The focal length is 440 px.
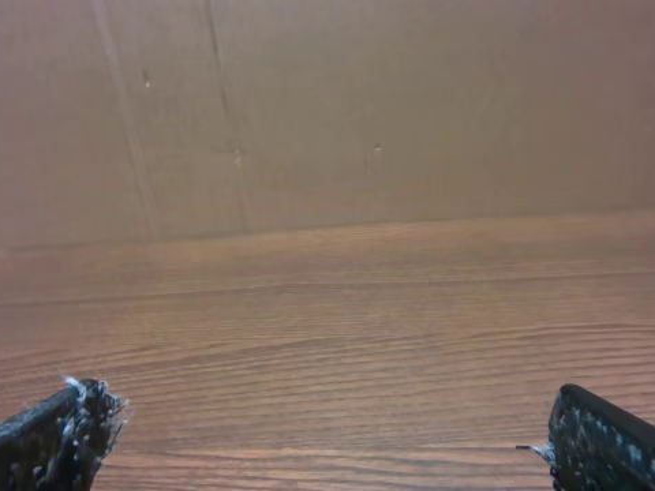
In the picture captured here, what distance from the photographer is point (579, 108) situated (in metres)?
0.552

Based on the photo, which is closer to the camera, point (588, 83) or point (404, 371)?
point (404, 371)

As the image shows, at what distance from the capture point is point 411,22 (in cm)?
52.3

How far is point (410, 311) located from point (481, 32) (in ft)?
1.144

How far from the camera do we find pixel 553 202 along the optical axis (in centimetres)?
60.8

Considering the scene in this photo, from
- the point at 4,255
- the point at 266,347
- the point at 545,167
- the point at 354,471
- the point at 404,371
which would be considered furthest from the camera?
the point at 4,255

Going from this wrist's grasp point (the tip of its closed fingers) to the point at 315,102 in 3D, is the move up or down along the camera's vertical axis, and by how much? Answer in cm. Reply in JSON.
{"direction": "up", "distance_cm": 21.9}

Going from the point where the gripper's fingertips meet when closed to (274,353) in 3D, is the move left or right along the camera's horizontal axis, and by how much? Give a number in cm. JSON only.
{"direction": "left", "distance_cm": 4.9}

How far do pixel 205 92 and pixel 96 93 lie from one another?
0.147 metres

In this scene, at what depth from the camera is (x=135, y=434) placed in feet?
1.089

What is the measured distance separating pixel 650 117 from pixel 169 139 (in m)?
0.630

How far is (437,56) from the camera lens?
1.764ft

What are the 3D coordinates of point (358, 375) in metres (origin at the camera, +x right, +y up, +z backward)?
(0.025, -0.107, -0.362)

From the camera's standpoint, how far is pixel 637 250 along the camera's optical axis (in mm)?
491

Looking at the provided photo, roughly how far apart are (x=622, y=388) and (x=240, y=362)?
0.302m

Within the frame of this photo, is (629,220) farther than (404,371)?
Yes

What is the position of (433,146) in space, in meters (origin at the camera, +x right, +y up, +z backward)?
(0.141, 0.132, -0.585)

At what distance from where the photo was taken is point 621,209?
23.34 inches

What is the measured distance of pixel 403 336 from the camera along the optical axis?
0.401 meters

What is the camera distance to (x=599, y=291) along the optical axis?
1.406 ft

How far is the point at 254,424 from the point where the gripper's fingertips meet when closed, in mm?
260

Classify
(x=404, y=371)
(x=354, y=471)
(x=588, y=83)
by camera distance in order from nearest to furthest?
1. (x=354, y=471)
2. (x=404, y=371)
3. (x=588, y=83)

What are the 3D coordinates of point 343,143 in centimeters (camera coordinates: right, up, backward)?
(2.1, 13.6, -59.3)

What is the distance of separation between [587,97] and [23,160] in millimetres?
767

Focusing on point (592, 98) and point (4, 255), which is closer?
point (592, 98)

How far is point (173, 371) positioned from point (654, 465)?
383 millimetres

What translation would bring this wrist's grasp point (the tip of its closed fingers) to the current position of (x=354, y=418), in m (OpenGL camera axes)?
(0.018, -0.092, -0.228)
